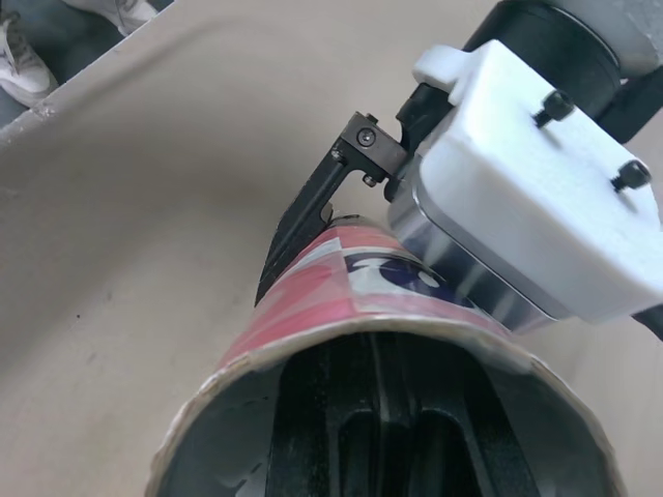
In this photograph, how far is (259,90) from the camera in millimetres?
229

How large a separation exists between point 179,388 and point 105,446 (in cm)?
3.3

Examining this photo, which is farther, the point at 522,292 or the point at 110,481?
the point at 110,481

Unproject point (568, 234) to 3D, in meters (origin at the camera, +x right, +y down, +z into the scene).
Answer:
(0.038, -0.002, 0.065)

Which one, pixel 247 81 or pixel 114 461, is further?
pixel 247 81

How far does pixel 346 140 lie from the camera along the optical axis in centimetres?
12.4

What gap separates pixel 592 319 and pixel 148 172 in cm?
18.7

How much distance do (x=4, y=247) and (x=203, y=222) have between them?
7.9 cm

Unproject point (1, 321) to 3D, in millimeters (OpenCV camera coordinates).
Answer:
(-128, 28, 155)

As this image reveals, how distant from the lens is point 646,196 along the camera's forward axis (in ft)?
0.256

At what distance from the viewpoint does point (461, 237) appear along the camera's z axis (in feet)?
0.242

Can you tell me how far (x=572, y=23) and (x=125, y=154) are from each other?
0.184 metres

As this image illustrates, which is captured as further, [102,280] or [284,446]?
[102,280]

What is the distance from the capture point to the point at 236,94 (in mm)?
223

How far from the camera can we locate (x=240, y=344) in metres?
0.071

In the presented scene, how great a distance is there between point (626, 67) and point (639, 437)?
267 millimetres

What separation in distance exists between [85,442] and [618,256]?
0.182 metres

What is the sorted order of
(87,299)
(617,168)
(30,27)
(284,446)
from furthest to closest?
1. (30,27)
2. (87,299)
3. (617,168)
4. (284,446)

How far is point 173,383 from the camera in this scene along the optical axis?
0.560ft

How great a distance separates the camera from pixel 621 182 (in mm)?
75

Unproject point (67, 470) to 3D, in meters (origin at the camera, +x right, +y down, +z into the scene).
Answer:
(-0.099, 0.082, 0.149)

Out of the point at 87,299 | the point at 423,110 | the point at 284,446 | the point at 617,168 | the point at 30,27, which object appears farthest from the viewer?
the point at 30,27

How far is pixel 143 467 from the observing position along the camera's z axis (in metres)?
0.157
